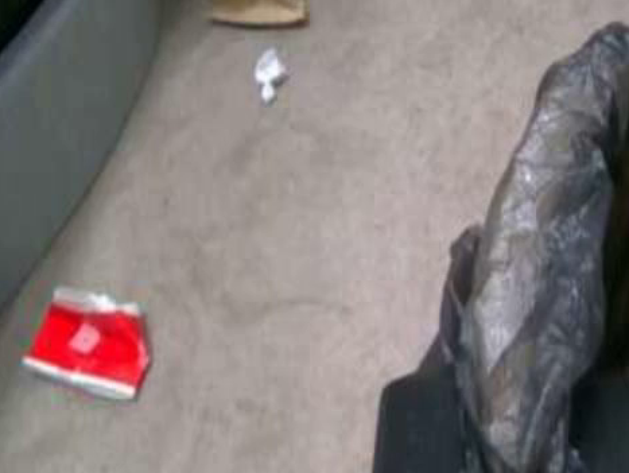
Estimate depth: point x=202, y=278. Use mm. 887 mm
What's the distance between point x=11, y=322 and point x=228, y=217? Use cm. 28.8 cm
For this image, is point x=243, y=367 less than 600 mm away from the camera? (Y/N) N
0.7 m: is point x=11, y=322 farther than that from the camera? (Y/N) Y
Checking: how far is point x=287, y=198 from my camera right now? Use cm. 94.7 cm
